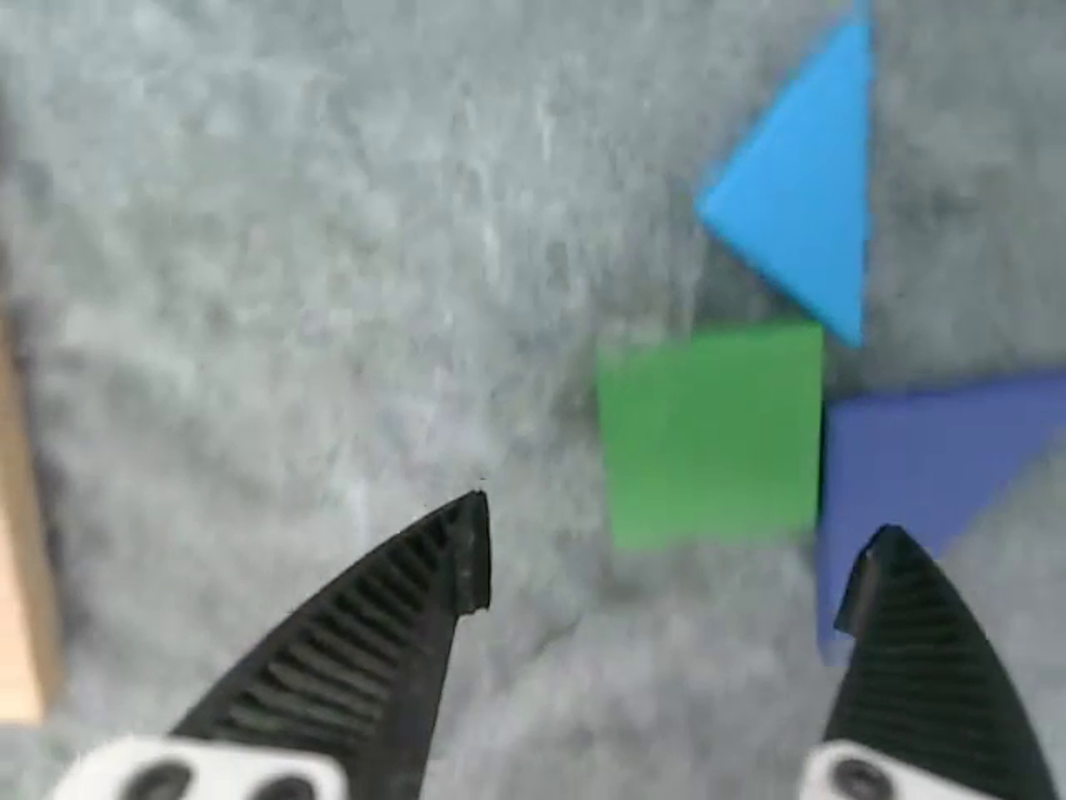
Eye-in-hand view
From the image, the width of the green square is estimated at 4 centimeters.
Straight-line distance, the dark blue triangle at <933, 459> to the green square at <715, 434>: 4 centimeters.
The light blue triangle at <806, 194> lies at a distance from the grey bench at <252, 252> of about 9 centimeters.
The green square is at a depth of 13 centimeters.
